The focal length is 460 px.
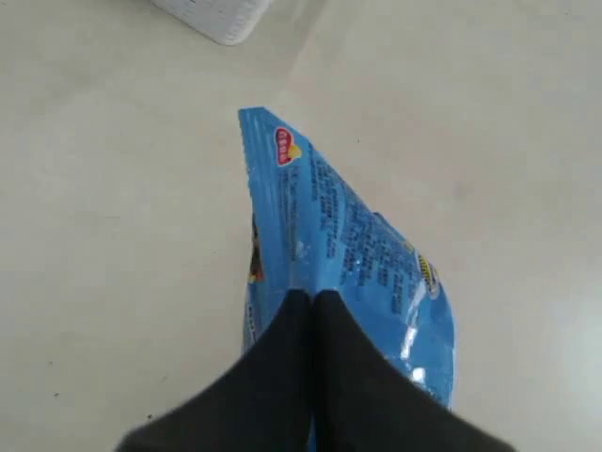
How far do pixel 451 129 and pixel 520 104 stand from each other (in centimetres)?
7.2

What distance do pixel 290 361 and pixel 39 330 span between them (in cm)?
22.3

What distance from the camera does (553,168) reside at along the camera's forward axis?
381mm

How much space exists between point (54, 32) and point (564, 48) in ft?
1.289

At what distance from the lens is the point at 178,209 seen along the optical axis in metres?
0.282

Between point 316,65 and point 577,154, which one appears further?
point 577,154

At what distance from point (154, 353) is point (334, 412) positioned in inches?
8.95

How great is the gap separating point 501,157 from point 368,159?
0.116m

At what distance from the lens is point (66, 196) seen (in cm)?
26.3

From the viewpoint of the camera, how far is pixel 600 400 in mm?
370

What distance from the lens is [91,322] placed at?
260 mm

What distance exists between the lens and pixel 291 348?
0.086 m

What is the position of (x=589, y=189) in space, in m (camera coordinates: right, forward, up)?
(0.241, 0.390, 0.014)

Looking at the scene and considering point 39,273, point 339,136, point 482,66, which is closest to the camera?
point 39,273

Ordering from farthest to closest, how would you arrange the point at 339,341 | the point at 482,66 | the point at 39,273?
the point at 482,66
the point at 39,273
the point at 339,341

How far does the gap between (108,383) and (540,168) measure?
1.138 ft

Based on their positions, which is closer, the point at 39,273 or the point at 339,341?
the point at 339,341

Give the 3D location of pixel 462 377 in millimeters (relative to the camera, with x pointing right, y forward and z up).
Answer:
(115, 332, -121)

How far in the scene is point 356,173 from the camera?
0.324 m

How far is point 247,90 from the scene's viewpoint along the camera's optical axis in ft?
1.004

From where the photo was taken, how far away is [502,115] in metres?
0.372

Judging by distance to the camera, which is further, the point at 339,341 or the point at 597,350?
the point at 597,350

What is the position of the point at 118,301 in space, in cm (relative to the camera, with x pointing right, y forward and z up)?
(-10.3, 26.5, -5.4)
